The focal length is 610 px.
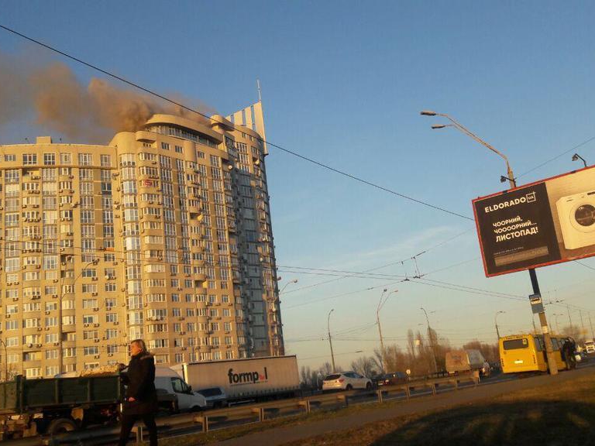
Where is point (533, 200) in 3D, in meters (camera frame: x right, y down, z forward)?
(13.30, -1.24, 33.89)

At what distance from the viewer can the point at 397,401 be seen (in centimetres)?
2480

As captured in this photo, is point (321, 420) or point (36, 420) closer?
point (321, 420)

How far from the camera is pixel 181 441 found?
15.3m

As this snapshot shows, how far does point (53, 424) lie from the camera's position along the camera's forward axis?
76.1 ft

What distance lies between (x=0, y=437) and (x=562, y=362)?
110 ft

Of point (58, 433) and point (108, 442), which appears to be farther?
point (58, 433)

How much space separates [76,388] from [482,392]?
16.1 metres

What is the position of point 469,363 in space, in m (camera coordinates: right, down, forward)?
(18.90, 15.41, 66.08)

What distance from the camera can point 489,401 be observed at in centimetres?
1835

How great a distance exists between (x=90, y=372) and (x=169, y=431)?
236 inches

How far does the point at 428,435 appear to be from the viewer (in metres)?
11.4

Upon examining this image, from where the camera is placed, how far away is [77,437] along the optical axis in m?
17.2

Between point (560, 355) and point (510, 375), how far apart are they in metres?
8.06

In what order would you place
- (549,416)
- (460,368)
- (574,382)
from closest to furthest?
(549,416) < (574,382) < (460,368)

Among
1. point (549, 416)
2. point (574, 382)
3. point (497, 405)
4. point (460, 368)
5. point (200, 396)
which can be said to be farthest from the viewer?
point (460, 368)

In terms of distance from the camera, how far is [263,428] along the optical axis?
17.6m

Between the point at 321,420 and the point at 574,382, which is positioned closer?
the point at 321,420

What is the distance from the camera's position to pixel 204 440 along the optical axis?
15.4 m

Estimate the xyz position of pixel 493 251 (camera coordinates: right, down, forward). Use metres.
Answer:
(11.44, 1.64, 35.06)

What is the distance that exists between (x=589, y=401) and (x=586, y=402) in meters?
0.15

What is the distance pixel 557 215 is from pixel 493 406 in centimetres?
1959

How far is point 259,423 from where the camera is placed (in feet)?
63.2
